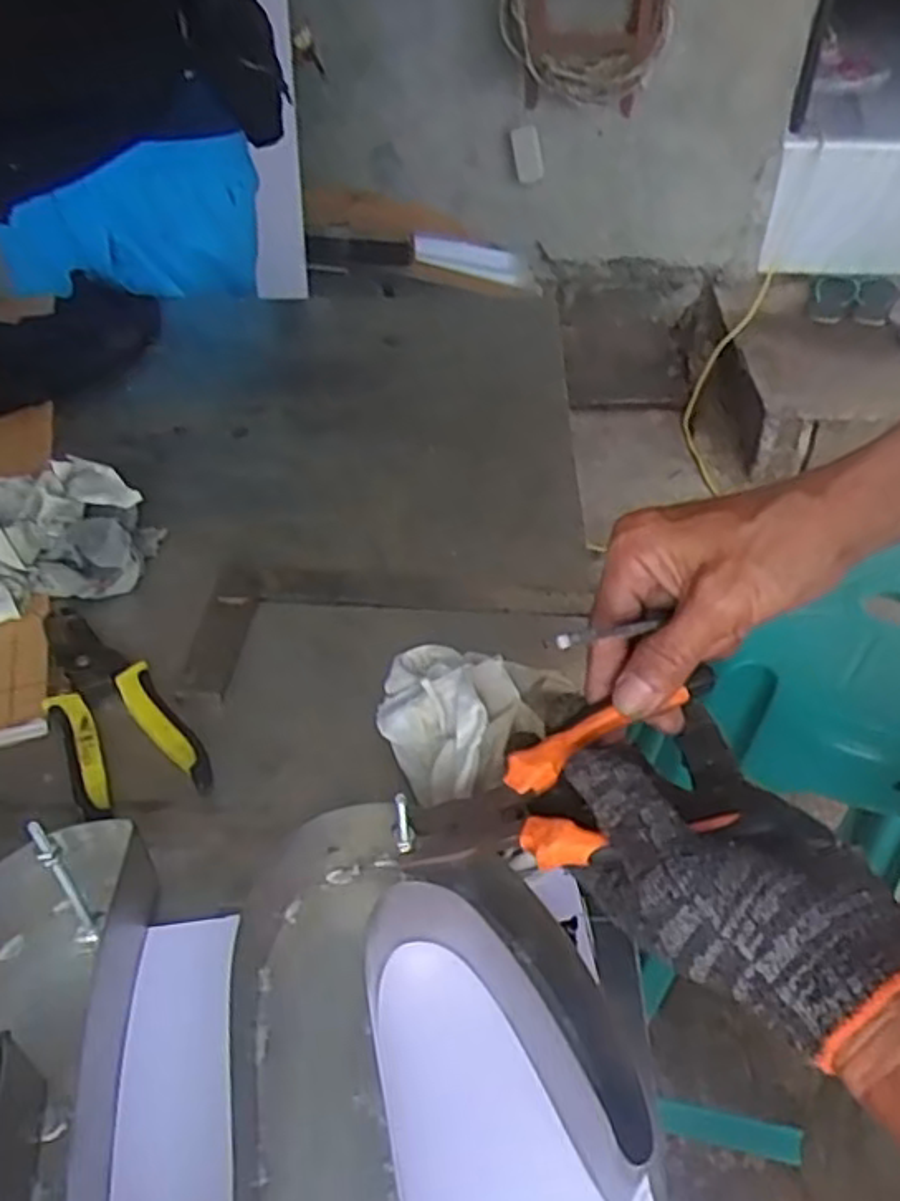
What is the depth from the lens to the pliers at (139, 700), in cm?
52.5
